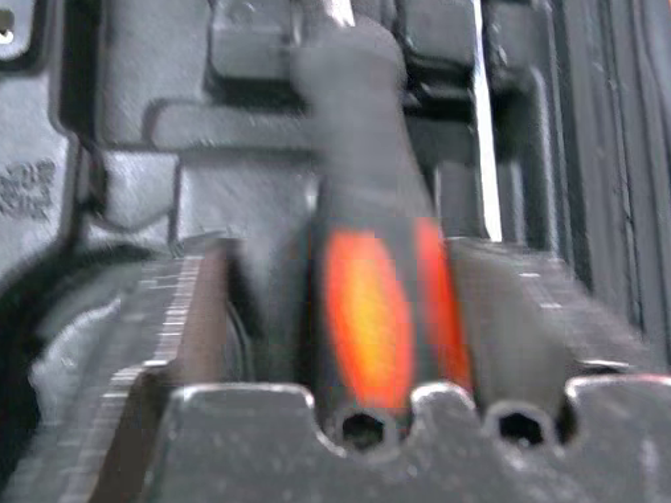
**Question:** Of the two, pixel <417, 97> and pixel <37, 212>, which is closest to the camera?
**Answer:** Pixel <37, 212>.

**Question:** Please identify which of pixel <438, 309> and pixel <57, 381> is nearest the camera.
**Answer:** Pixel <438, 309>.

**Question:** Could you estimate how far pixel <422, 233> is from the camera? In centimeters, please.
**Answer:** Approximately 8.5 cm.

**Question:** In this image, is pixel <283, 99> over 7 cm away from the camera? Reply YES or NO.
**Answer:** YES.

**Question:** For this image, determine the depth of pixel <91, 234>. In centimeters, please.
**Answer:** Approximately 11.2 cm.

